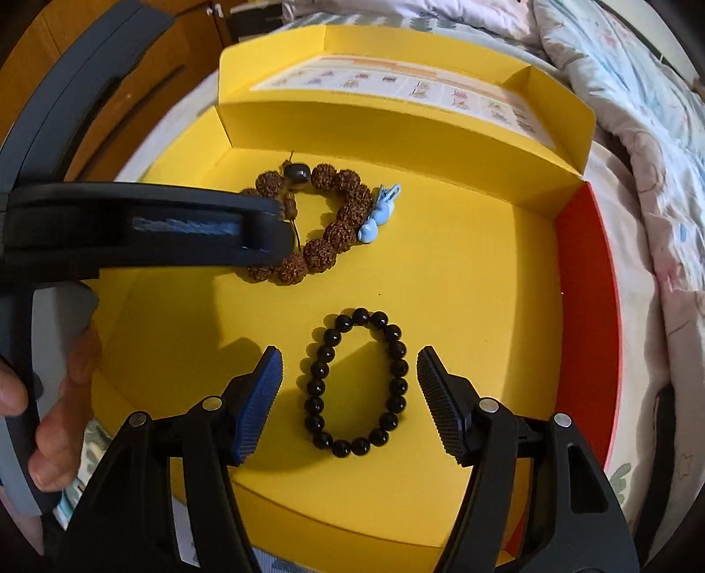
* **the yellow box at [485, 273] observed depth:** 161 mm.
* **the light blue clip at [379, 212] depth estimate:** 167 mm.
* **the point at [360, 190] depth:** 173 mm.
